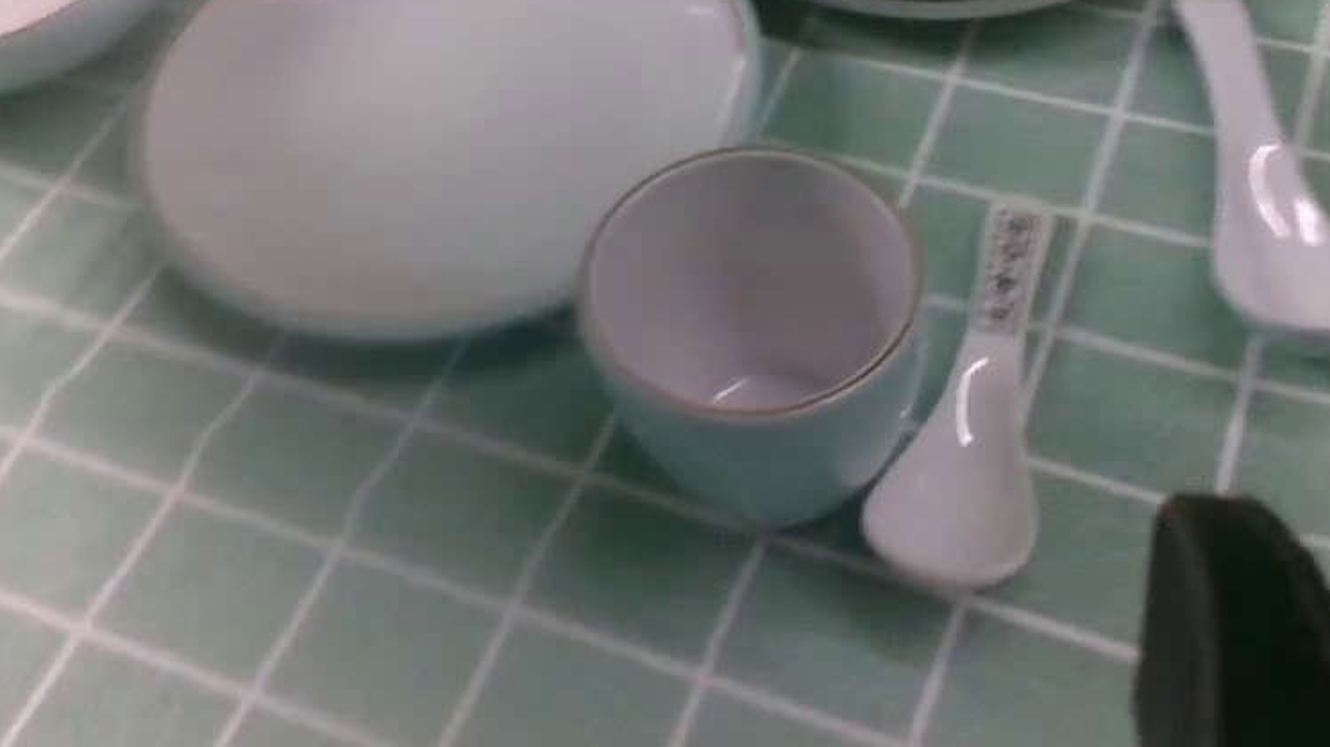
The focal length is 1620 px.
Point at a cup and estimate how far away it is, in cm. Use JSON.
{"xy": [755, 265], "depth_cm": 38.5}
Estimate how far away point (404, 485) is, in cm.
40.1
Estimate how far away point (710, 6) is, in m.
0.475
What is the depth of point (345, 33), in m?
0.494
